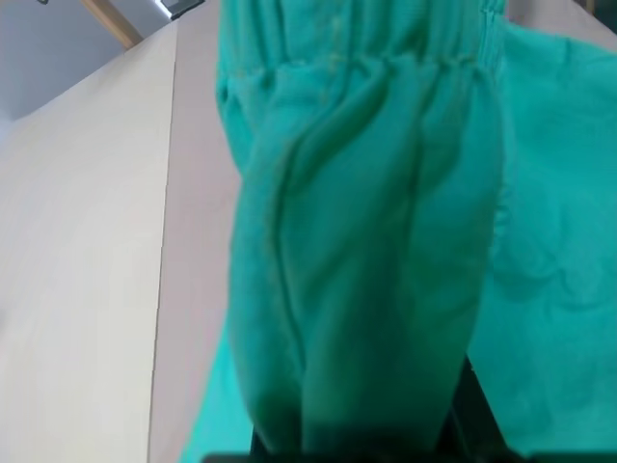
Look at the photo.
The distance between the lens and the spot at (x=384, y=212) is 71 mm.
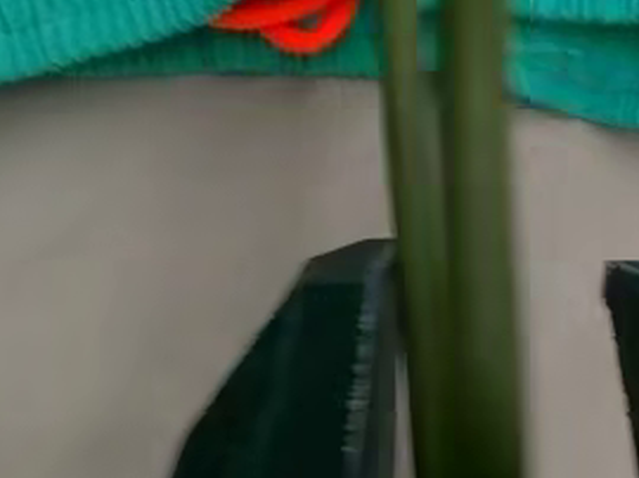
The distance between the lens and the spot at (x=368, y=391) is 68 mm.
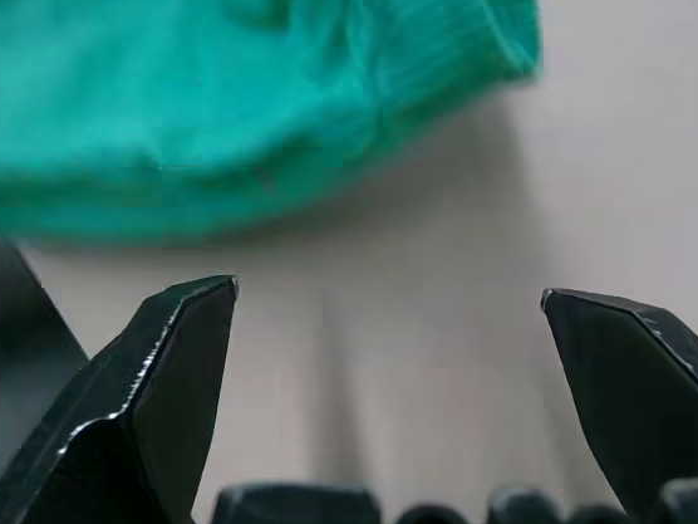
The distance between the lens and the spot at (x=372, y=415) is 157 mm.
